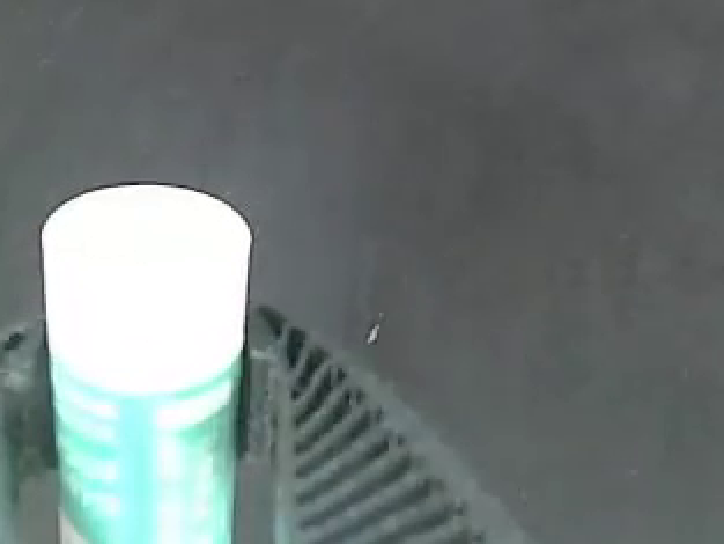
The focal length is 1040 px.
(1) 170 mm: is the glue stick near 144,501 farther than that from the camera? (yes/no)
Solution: No.
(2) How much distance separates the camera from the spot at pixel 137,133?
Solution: 226 mm.
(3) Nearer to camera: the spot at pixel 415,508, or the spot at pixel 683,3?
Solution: The spot at pixel 415,508.
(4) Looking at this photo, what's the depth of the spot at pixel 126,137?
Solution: 225 mm.
